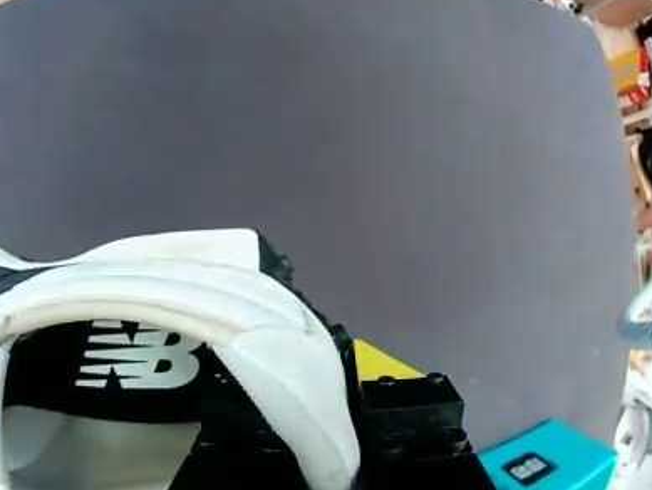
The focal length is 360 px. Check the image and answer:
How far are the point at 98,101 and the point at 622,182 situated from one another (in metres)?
0.743

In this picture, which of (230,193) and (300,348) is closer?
(300,348)

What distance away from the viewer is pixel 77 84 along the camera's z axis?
0.278 m

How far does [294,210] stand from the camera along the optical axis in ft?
1.077

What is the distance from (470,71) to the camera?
1.193 ft

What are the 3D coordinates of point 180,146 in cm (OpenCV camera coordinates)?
(-13.8, -9.0, 30.5)

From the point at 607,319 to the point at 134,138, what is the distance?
0.686 m

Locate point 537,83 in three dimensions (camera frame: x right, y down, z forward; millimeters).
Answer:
(292, -215, 387)

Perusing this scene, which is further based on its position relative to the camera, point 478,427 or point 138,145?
point 478,427

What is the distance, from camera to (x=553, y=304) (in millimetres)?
397

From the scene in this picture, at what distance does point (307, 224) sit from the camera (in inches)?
13.03

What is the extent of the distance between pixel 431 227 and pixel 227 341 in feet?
1.033

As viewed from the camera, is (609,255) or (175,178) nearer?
(175,178)

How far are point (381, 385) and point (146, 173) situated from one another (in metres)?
0.297

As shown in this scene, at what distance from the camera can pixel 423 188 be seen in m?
0.353

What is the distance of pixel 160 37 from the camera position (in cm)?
29.4

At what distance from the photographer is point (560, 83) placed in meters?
0.397
